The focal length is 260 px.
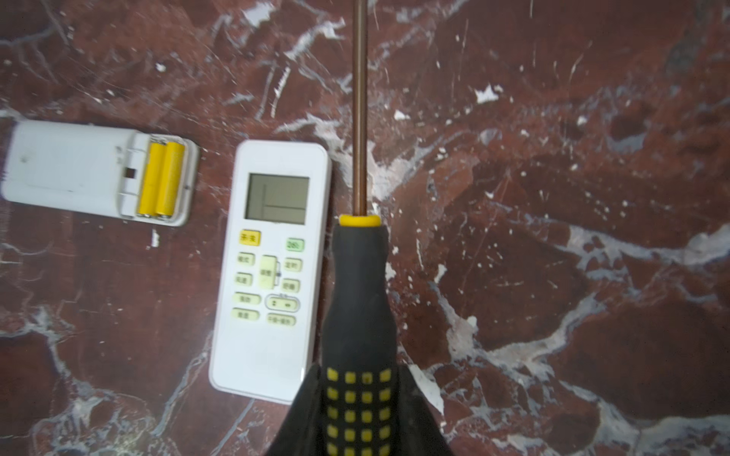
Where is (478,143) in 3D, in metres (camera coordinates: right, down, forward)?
(0.070, -0.047, 0.147)

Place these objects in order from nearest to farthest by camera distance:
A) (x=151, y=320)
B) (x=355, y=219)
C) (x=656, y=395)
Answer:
1. (x=355, y=219)
2. (x=656, y=395)
3. (x=151, y=320)

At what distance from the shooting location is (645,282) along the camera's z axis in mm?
131

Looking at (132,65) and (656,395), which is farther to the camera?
(132,65)

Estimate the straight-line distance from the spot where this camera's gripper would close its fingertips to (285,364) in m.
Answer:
0.058

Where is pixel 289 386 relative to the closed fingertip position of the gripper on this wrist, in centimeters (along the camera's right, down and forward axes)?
(-3.4, 2.7, 4.2)

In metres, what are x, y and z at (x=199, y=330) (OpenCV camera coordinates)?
(-0.098, 0.059, 0.163)

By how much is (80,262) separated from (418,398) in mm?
236

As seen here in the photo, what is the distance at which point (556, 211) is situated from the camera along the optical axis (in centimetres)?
13.9

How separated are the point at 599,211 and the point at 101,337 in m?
0.310

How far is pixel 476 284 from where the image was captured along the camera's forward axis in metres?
0.142

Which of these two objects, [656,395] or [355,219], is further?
[656,395]

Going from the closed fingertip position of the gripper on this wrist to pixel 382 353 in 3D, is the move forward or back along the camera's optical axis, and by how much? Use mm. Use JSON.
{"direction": "back", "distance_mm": 25}

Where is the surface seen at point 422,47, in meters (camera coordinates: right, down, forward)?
(0.041, -0.104, 0.156)

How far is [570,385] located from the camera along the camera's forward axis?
132 mm

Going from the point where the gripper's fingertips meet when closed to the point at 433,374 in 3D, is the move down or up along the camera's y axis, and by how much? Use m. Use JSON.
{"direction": "down", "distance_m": 0.024}

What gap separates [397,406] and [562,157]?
15.0cm

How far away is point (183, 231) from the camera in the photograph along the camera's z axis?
169mm

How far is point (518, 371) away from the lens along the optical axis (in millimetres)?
135

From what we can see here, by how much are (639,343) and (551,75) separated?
5.48 inches

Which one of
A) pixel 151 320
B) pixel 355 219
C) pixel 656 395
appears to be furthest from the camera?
pixel 151 320

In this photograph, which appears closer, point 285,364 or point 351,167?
point 285,364

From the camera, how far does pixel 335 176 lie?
0.158 meters

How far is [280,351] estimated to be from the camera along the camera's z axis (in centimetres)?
13.8

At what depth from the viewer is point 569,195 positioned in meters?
0.138

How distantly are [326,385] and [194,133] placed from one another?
0.579ft

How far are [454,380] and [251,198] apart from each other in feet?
0.479
